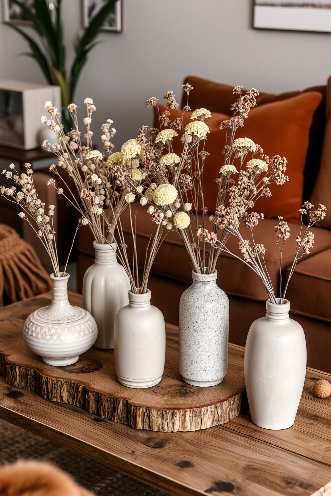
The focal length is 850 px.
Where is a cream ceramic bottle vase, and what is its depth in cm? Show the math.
Position in the image: (274, 368)
Edges: (272, 428), (278, 299)
Apparent size = √((278 - 272)² + (428 - 299)²) = 129 px
Physical size ≈ 21.4 cm
Depth = focal length · physical size / apparent size = 850 · 21.4 / 129 = 141.0 cm
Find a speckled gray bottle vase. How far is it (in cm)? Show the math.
Position in the image: (203, 332)
Edges: (203, 386), (204, 274)
Apparent size = √((204 - 203)² + (386 - 274)²) = 112 px
Physical size ≈ 19.6 cm
Depth = focal length · physical size / apparent size = 850 · 19.6 / 112 = 148.8 cm
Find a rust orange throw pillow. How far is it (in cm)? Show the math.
Position in the image: (273, 141)
Edges: (177, 153), (307, 144)
Apparent size = √((307 - 177)² + (153 - 144)²) = 130 px
Physical size ≈ 36.0 cm
Depth = focal length · physical size / apparent size = 850 · 36.0 / 130 = 235.4 cm
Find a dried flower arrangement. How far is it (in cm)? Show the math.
Position in the image: (186, 176)
Edges: (190, 85), (207, 273)
Apparent size = √((207 - 190)² + (273 - 85)²) = 189 px
Physical size ≈ 31.5 cm
Depth = focal length · physical size / apparent size = 850 · 31.5 / 189 = 141.7 cm
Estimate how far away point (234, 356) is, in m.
1.645
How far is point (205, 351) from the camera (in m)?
1.488
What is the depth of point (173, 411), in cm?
141.8
